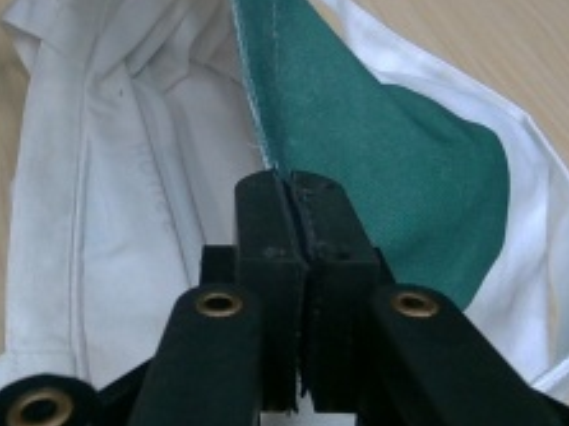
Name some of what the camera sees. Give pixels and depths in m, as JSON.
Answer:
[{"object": "bag", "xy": [118, 192], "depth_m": 0.261}]

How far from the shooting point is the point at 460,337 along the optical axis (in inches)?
2.67

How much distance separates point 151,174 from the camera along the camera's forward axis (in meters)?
0.272

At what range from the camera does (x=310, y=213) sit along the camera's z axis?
93mm

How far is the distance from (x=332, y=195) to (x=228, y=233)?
187mm

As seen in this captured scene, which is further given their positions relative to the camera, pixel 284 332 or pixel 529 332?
pixel 529 332

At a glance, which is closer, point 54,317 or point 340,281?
point 340,281

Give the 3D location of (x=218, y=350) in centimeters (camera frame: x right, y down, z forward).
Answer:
(-0.8, 1.6, 6.4)

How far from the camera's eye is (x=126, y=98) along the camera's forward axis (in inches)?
11.34

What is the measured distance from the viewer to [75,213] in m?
0.250

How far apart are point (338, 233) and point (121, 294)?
178 mm

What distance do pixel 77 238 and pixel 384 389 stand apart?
0.203m

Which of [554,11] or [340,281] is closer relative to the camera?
[340,281]

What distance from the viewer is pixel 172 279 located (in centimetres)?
25.1

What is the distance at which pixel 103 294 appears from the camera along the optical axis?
23.9cm

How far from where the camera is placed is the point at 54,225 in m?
0.240

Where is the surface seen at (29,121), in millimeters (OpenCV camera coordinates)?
(-122, -44, 252)

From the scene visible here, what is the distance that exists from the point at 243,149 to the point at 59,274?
128 mm
